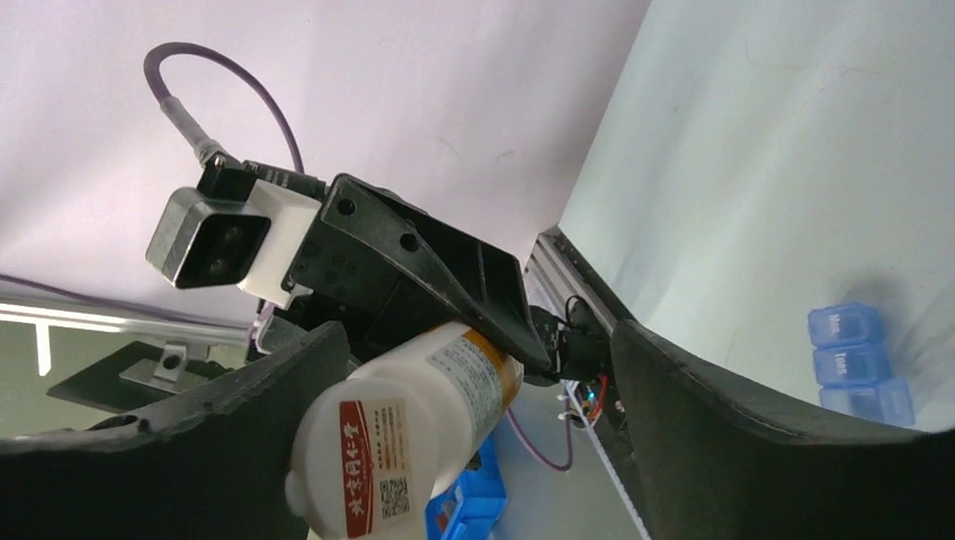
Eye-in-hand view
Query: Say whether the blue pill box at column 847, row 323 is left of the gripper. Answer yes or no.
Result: no
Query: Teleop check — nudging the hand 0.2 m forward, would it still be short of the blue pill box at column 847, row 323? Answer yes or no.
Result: no
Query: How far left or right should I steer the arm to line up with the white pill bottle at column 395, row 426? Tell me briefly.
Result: Estimate: 0.021 m left.
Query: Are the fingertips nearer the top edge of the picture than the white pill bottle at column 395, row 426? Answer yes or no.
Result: Yes.
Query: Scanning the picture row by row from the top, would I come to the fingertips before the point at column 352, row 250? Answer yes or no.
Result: No.
